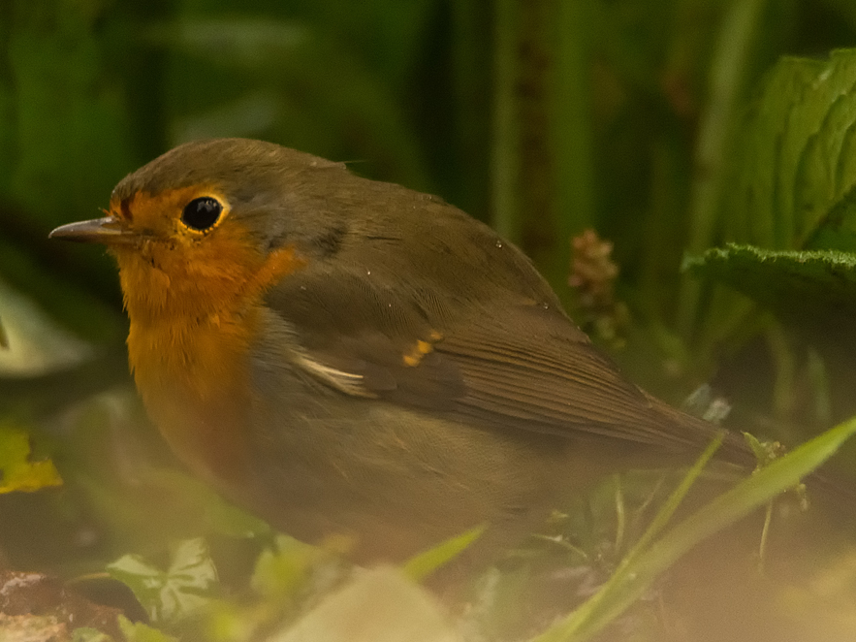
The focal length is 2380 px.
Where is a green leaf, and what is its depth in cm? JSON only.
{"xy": [681, 544], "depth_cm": 36.2}
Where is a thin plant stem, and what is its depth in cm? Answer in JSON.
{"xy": [733, 80], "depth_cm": 50.7}
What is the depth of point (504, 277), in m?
0.451
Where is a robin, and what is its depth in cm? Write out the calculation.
Position in the image: (363, 351)
Edges: (56, 229), (748, 464)
Size in pixels = sqrt((748 - 56)^2 + (464 - 229)^2) = 731 px
Physical size: about 13.4 cm
Depth = focal length * physical size / size in pixels = 2380 * 13.4 / 731 = 43.6 cm
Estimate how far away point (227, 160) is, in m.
0.451
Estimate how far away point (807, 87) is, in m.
0.449
